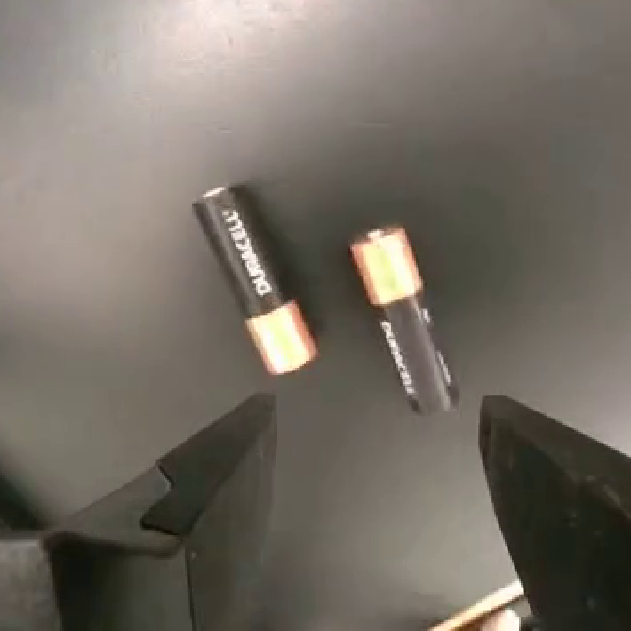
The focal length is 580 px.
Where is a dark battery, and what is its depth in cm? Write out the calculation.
Position in the image: (274, 319)
Edges: (214, 189), (296, 368)
Apparent size = √((296 - 214)² + (368 - 189)²) = 197 px
Physical size ≈ 5.5 cm
Depth = focal length · physical size / apparent size = 580 · 5.5 / 197 = 16.2 cm
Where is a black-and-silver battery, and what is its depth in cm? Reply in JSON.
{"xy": [381, 247], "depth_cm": 15.3}
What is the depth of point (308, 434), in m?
0.183
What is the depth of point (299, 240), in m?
0.164
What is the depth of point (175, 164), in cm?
15.9
